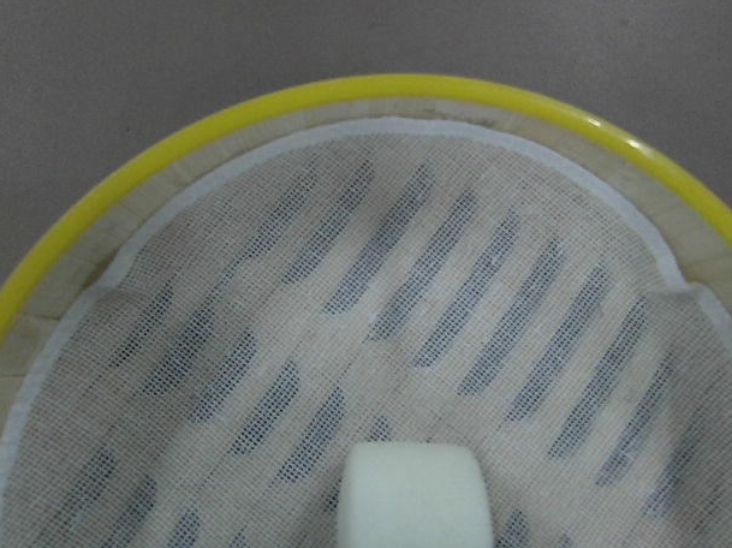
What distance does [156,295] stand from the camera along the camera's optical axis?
0.161 meters

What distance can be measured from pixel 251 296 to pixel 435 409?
0.064 m

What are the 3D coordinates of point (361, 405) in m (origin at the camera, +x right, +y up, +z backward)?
(-0.001, -0.038, -0.163)

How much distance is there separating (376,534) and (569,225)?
0.334ft

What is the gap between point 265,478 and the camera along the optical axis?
158mm

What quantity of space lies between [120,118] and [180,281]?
77 mm

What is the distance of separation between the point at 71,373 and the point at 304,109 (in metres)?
0.095

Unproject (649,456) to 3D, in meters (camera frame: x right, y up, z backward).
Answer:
(0.083, -0.053, -0.163)

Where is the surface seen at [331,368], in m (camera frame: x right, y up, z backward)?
(-0.010, -0.028, -0.164)

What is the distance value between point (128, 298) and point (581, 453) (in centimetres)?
13.8

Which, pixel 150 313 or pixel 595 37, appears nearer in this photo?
pixel 150 313

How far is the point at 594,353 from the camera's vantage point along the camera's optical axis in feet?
0.548

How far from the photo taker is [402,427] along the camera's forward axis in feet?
0.532

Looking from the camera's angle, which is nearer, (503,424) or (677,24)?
(503,424)

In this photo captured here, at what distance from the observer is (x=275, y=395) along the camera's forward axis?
0.162m

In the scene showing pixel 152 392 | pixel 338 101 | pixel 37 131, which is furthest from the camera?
pixel 37 131

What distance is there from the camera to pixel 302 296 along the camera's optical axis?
0.546 ft

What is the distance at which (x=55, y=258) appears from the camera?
0.129m

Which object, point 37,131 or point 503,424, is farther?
point 37,131

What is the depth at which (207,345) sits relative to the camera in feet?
0.532

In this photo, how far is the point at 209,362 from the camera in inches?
6.37

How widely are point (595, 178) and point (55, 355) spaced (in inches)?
6.05

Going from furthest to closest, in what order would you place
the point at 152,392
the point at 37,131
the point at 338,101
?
1. the point at 37,131
2. the point at 152,392
3. the point at 338,101
